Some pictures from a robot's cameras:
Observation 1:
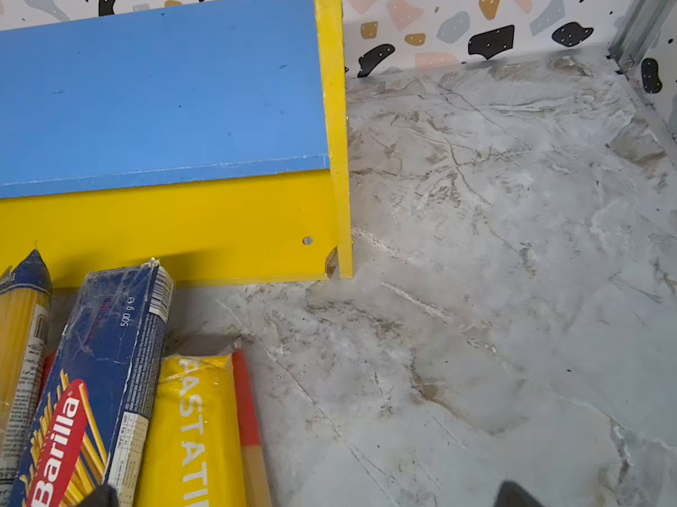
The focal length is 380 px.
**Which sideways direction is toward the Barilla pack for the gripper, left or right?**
left

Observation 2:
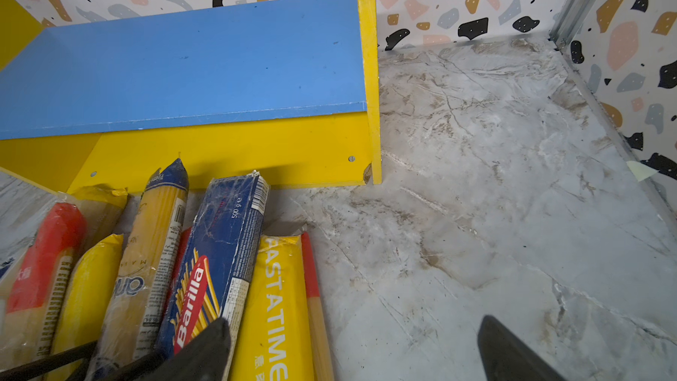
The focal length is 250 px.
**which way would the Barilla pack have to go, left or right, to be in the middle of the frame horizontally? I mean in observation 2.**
right

